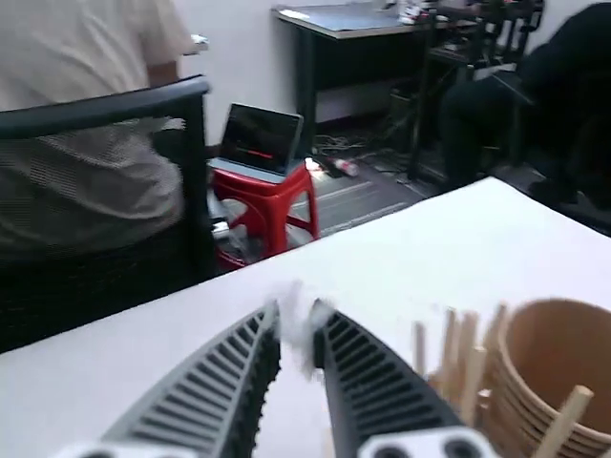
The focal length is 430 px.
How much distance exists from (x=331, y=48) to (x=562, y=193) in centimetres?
137.1

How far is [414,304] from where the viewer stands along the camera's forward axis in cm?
47.4

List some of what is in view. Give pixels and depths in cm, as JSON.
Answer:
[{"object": "cup", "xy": [559, 368], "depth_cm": 23.2}, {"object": "red stool", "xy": [263, 195], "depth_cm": 134.6}]

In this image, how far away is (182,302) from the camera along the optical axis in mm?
467

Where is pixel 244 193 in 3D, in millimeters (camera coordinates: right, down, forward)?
(-196, -117, 1362)

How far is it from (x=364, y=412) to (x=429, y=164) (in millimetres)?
2610

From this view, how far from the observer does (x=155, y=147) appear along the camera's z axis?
0.622m

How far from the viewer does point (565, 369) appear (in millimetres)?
230

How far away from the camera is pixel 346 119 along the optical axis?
9.267 feet

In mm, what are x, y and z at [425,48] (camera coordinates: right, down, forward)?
(592, -907, 2156)

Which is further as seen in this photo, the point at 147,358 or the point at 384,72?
the point at 384,72

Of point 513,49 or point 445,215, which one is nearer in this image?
point 445,215

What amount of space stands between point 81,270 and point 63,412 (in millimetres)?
348

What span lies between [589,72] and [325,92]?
1543 mm

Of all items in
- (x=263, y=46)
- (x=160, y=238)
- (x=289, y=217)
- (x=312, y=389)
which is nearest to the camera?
(x=312, y=389)

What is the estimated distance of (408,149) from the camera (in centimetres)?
267.1

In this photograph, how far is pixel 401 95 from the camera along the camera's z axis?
2.607 m

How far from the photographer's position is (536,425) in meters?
0.178
